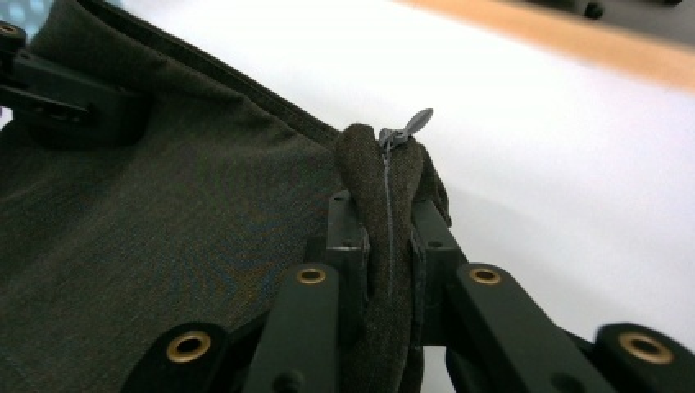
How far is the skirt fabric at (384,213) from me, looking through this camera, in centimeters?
I'd estimate 8.8 centimeters.
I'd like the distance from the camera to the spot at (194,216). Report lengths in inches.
5.6 inches from the camera.
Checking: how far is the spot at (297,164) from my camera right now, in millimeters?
Depth: 146 millimeters.
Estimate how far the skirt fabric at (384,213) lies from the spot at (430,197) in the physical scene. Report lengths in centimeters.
My estimate is 2.6 centimeters.
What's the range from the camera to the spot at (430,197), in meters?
I'd say 0.109 meters.
